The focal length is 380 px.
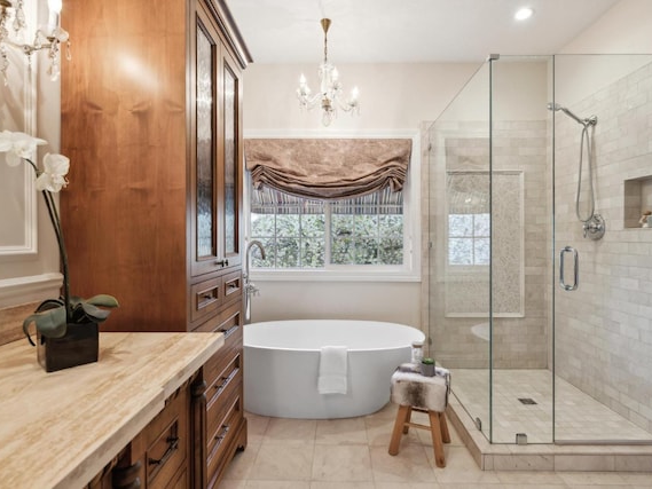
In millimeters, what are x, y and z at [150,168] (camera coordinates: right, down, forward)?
(-615, -266, 1367)

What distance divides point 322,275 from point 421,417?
1.38m

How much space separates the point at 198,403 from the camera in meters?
1.23

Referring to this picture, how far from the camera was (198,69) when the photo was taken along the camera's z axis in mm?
1489

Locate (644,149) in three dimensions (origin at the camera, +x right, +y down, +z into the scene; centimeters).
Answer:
(181, -54, 215)

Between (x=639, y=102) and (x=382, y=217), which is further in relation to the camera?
(x=382, y=217)

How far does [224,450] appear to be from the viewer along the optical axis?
1.75 meters

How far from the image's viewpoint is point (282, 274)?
11.2ft

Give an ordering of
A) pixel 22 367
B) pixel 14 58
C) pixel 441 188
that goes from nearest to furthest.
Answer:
pixel 22 367 < pixel 14 58 < pixel 441 188

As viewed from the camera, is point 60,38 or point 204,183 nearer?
point 60,38

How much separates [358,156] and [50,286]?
8.14ft

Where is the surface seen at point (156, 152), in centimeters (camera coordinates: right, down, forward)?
(-59, -32, 136)

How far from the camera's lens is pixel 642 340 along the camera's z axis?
2.16 meters

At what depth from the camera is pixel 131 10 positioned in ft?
4.47

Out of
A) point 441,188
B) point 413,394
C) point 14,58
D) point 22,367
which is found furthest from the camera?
point 441,188

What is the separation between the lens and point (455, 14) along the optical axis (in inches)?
103

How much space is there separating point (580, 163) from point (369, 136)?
5.23 feet

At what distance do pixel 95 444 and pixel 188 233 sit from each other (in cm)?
86

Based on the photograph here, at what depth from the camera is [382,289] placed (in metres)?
3.36

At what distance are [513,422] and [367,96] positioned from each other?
2.68 metres

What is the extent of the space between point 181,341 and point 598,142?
2.64 m

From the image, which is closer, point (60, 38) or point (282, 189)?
point (60, 38)

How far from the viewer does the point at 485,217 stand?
2.37 metres
